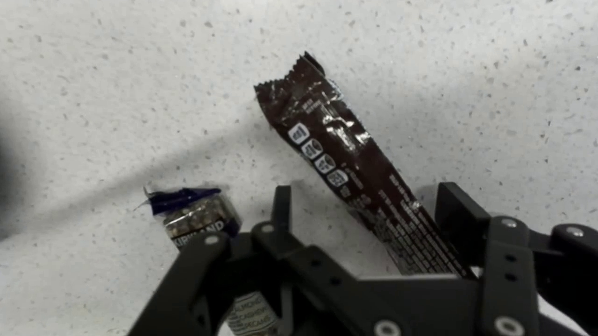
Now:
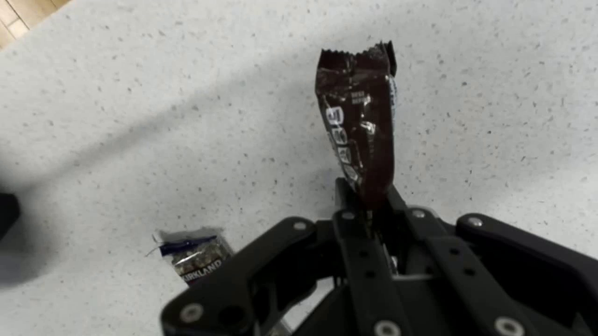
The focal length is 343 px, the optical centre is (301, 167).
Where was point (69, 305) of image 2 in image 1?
[40, 276]
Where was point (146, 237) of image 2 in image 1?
[137, 193]
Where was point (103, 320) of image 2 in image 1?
[78, 298]
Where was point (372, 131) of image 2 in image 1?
moved
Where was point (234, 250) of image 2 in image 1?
[239, 215]
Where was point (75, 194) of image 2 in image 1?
[60, 132]
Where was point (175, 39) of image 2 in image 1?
out of view
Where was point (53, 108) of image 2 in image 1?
[43, 20]
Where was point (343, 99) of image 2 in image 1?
moved
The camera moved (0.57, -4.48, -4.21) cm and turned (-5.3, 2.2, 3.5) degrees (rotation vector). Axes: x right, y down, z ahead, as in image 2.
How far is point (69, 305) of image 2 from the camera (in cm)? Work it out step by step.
Same point in image 1: (40, 276)
Lens distortion: small
Corrected for the turn = (40, 276) rotated by (5.3, -2.2, -3.5) degrees = (32, 261)
Disparity in y = 261 - 305 = -44 px
Pixels from centre = 261 - 167 = 94 px
Depth = (focal length * move down - pixels from centre * move ahead) / disparity = (343 * (-4.48) - 94 * (-4.21)) / (-44) = (-1536.64 - (-395.74)) / (-44) = -1140.9 / (-44) = 25.9 cm
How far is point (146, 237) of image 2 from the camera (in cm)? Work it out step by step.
Same point in image 1: (137, 193)
Lens distortion: small
Corrected for the turn = (137, 193) rotated by (5.3, -2.2, -3.5) degrees = (122, 172)
Disparity in y = 172 - 237 = -65 px
Pixels from centre = 172 - 167 = 5 px
Depth = (focal length * move down - pixels from centre * move ahead) / disparity = (343 * (-4.48) - 5 * (-4.21)) / (-65) = (-1536.64 - (-21.05)) / (-65) = -1515.59 / (-65) = 23.3 cm
